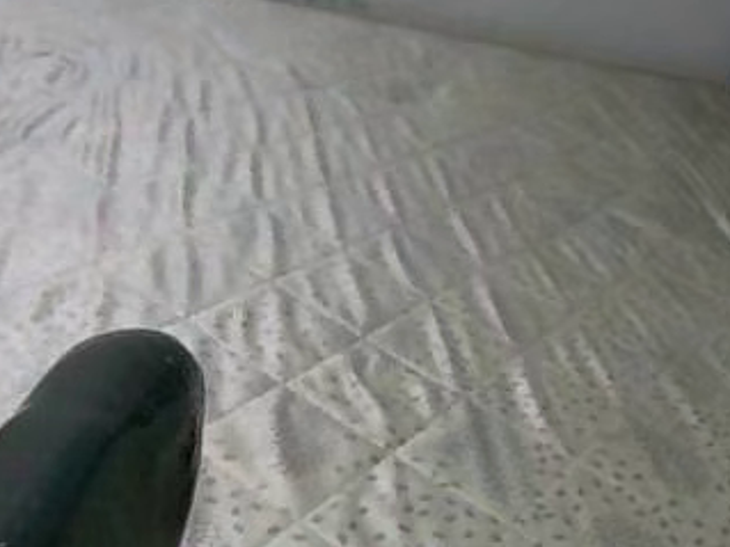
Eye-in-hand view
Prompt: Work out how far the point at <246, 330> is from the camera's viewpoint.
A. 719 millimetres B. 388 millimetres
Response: A

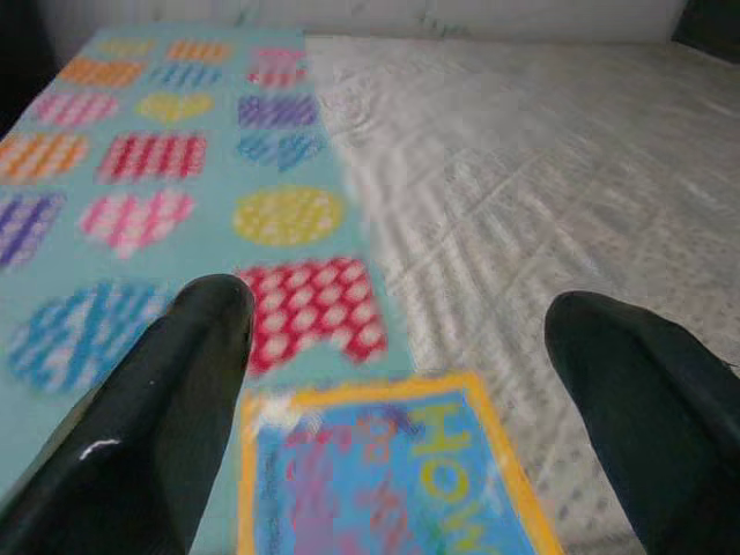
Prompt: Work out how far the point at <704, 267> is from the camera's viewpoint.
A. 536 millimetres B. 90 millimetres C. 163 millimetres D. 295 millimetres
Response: A

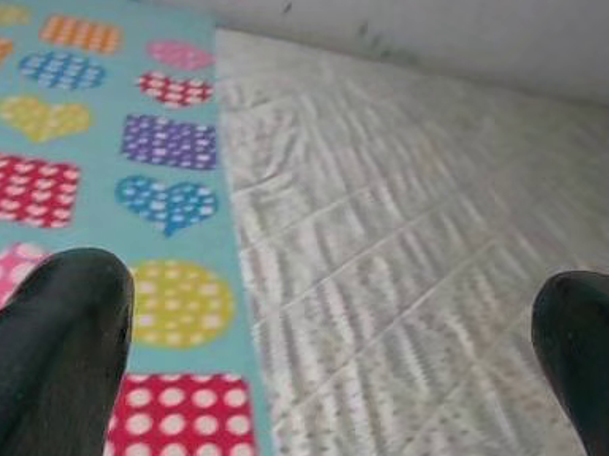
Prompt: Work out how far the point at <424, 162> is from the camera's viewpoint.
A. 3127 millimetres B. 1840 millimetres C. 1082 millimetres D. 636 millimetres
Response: C

